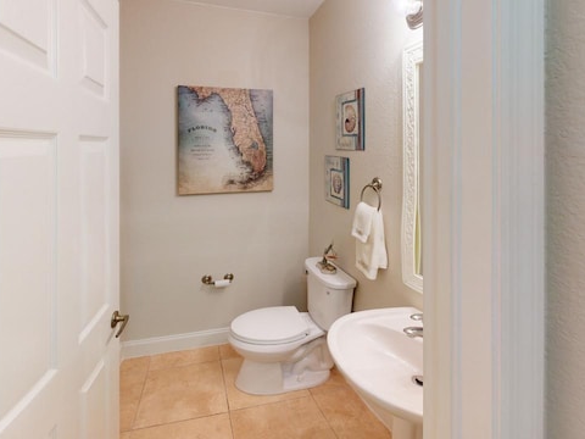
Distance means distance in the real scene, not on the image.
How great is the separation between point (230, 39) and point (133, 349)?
2.29m

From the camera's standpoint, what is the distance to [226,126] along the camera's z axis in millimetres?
2479

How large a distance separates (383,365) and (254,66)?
7.01ft

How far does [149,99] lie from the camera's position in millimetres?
2329

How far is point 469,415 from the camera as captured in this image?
0.45 meters

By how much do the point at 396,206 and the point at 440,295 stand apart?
122 centimetres

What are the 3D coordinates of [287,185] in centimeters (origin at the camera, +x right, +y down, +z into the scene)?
(-5, -26, 271)

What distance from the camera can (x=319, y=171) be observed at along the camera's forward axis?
255cm

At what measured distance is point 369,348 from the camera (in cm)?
136

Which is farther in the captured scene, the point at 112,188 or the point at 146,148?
the point at 146,148

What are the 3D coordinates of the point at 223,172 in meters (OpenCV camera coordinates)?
(-0.50, -0.34, 2.51)

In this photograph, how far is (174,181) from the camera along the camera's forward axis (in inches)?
96.0

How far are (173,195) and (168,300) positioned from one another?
0.76 m

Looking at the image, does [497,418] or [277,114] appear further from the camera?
[277,114]

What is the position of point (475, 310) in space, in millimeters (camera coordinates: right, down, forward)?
(215, 107, 434)

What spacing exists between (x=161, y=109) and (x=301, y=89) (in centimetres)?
104

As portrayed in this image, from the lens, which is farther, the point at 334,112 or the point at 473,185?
the point at 334,112

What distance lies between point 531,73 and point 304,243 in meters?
2.40

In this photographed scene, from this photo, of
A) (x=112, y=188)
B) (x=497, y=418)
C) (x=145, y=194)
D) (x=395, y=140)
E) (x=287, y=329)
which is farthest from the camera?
(x=145, y=194)

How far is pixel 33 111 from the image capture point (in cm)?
63

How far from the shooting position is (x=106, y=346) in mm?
1079

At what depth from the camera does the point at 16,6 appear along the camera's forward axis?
57 centimetres

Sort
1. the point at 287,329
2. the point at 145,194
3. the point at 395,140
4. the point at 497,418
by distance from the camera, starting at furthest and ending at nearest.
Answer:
the point at 145,194 → the point at 287,329 → the point at 395,140 → the point at 497,418
